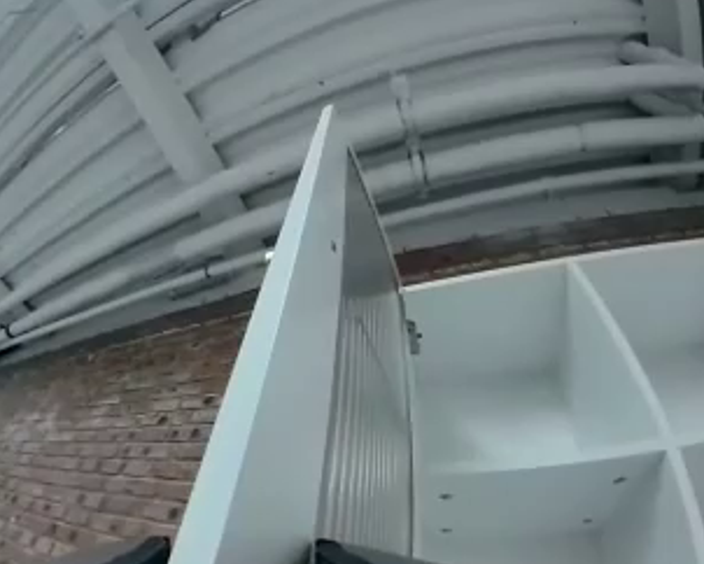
the point at (x=406, y=273) depth value (mm) ... 1196
the point at (x=250, y=299) range from camera (mm) ... 1333
range the point at (x=134, y=420) to the point at (x=525, y=185) (mm) ... 1459
